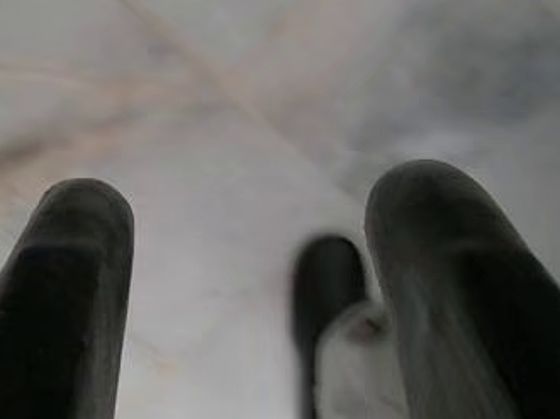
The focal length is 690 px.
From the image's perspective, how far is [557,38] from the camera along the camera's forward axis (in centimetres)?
63.7

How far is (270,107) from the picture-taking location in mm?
623

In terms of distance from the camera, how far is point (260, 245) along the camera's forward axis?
0.629 metres

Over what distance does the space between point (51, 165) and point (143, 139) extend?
8.6 cm

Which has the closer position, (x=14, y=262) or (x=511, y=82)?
(x=14, y=262)

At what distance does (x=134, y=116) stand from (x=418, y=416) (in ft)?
1.828

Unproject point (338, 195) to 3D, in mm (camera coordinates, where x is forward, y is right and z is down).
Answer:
(632, 52, -13)

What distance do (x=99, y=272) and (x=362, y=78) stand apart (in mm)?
575

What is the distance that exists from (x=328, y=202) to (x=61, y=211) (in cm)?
54.9

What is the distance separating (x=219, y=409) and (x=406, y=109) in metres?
0.319

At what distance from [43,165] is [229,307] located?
21.2 centimetres

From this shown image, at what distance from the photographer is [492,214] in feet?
0.301

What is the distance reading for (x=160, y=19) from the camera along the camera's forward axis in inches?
24.11

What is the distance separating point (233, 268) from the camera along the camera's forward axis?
0.629 m

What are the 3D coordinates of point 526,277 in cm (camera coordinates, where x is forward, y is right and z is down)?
(7.5, 2.5, 0.7)

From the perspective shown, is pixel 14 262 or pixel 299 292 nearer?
pixel 14 262

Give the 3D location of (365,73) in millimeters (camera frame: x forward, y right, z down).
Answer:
(628, 76, -122)

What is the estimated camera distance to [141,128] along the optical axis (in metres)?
0.613

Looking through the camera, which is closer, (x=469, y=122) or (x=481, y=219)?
(x=481, y=219)

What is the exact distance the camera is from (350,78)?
627 mm

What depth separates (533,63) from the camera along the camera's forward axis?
0.637 meters
